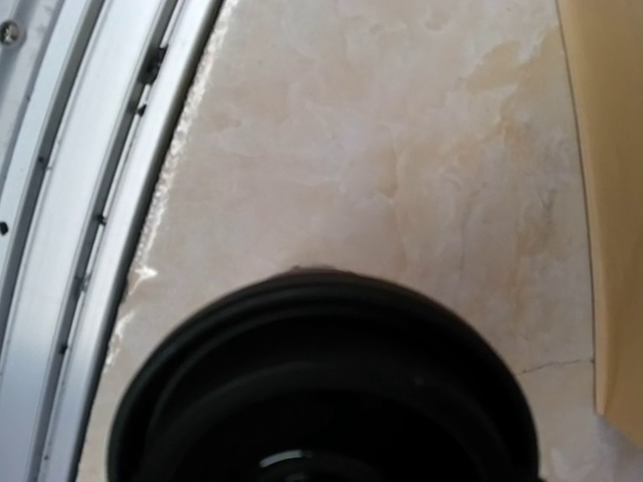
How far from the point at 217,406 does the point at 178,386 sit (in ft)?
0.04

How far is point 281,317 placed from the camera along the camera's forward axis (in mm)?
85

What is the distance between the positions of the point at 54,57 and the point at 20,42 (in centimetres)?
1.7

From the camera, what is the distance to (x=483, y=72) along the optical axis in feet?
0.63

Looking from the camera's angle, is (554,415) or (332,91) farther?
(554,415)

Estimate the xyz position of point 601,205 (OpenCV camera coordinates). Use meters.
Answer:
(0.115, -0.015, 0.192)

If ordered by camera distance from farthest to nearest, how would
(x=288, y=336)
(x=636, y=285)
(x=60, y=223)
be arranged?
(x=60, y=223) > (x=636, y=285) > (x=288, y=336)

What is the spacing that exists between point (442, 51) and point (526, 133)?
47 mm

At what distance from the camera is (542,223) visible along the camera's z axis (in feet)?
0.66

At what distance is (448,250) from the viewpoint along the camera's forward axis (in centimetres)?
20.0

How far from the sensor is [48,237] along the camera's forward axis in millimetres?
194

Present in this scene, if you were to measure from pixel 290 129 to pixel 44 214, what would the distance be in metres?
0.10

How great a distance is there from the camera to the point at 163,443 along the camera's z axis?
0.08 m

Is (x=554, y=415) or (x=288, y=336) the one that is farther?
(x=554, y=415)

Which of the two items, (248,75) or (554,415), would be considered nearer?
(248,75)

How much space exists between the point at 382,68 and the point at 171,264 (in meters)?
0.11

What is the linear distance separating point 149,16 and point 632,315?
219 millimetres

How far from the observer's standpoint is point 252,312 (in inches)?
3.34

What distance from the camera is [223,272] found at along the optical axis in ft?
0.65

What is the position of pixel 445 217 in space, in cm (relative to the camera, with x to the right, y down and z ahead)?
(5.1, -0.9, 19.8)

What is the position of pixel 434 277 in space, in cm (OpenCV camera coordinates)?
(4.7, 1.4, 20.1)

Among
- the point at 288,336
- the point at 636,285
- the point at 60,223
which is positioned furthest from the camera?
the point at 60,223

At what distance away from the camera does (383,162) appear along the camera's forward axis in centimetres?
19.5
